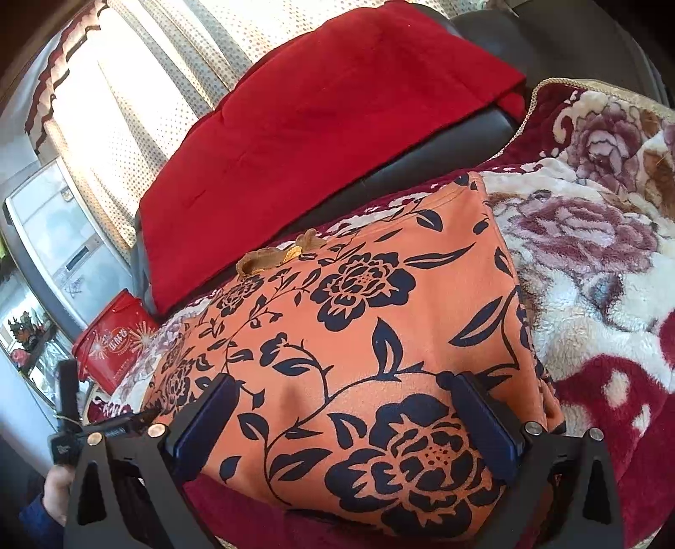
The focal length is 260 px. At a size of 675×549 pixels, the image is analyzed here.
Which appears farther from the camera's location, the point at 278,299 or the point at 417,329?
the point at 278,299

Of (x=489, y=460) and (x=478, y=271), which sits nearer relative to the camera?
(x=489, y=460)

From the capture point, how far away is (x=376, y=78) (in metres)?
0.37

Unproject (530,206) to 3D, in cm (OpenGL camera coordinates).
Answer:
(17.1, 8.1, -17.9)

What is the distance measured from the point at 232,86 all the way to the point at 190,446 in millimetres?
1034

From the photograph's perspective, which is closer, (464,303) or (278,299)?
(464,303)

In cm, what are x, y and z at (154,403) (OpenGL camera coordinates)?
(-24.9, -14.3, -25.7)

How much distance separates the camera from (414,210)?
8.16 inches

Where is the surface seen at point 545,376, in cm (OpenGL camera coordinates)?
(8.7, -3.4, -8.2)

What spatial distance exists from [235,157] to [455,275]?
625 mm

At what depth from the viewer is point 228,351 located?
198mm

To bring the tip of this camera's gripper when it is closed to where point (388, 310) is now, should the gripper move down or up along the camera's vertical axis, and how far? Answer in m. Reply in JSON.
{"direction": "up", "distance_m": 0.029}

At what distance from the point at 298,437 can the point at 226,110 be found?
80.1cm

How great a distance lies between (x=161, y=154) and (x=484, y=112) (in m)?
1.17

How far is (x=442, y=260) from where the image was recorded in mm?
149

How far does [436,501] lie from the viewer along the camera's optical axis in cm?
6.6

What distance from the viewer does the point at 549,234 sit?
0.471 feet

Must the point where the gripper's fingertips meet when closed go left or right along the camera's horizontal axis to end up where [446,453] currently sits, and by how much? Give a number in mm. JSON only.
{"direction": "right", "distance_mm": 38}

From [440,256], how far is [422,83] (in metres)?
0.42

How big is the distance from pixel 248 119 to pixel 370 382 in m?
0.67

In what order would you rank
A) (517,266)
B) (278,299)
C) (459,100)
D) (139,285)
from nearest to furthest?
(517,266), (278,299), (459,100), (139,285)

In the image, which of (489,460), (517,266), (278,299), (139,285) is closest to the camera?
(489,460)

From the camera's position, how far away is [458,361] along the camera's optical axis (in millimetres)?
104

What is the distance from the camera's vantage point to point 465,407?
0.08 metres

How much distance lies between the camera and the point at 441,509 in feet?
0.21

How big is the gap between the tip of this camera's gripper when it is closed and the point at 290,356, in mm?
41

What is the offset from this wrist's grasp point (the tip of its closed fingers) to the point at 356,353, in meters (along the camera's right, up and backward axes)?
(0.006, 0.007, -0.003)
